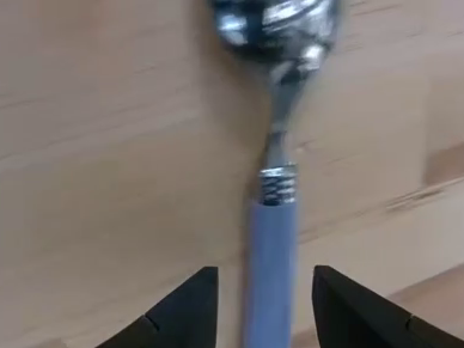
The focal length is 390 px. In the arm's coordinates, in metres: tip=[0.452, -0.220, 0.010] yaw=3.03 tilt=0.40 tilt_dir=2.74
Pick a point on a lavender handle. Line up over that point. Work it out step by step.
Lavender handle: pixel (268, 286)
Spot straight below the gripper: (264, 276)
Gap right in the picture ≈ 0.001 m
Gap up in the picture ≈ -0.004 m
Picture right, in the arm's axes = (cos(yaw), sin(yaw)) = (cos(3.03), sin(3.03)) = (-0.994, 0.111)
Picture up, in the arm's axes = (-sin(yaw), cos(yaw)) = (-0.111, -0.994)
Move = gap right × picture right + gap up × picture up = 0.001 × (-0.994, 0.111) + (-0.004) × (-0.111, -0.994) = (-0.001, 0.004) m
Target = tip + move = (0.452, -0.220) + (-0.001, 0.004) = (0.451, -0.216) m
Length of the move = √((-0.001)² + 0.004²) = 0.004 m
Lined up before the move (within 0.02 m)? 0.004 < 0.02, so yes
